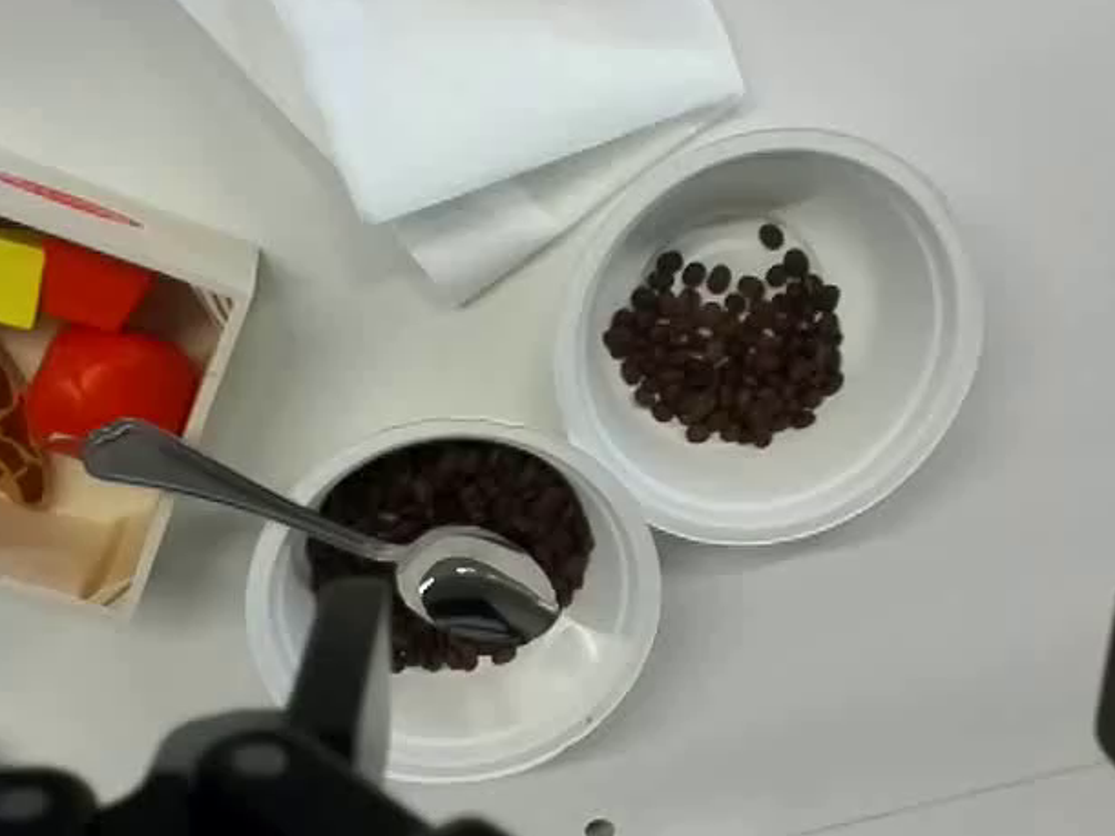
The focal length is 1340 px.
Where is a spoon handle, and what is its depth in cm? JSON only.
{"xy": [135, 457], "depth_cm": 42.4}
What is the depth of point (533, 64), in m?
0.453
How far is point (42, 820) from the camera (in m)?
0.105
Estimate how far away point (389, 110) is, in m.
0.440
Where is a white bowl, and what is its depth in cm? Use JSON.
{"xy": [816, 183], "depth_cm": 47.8}
